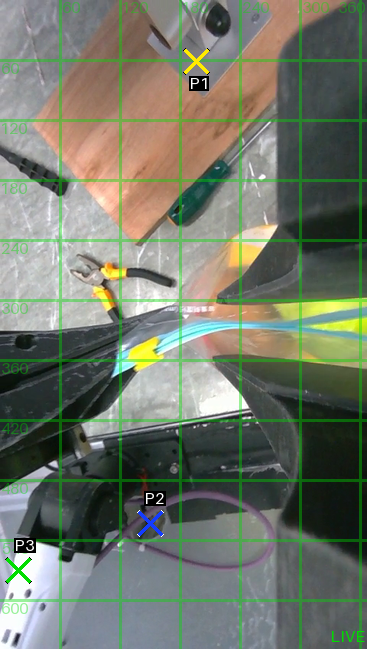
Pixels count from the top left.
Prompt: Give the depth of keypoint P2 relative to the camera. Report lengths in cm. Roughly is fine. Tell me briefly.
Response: Close to 45 cm.

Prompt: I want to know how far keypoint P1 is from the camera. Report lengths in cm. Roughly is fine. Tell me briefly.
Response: That's 36 cm.

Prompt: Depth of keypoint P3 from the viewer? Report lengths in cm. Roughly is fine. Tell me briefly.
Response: About 31 cm from the camera.

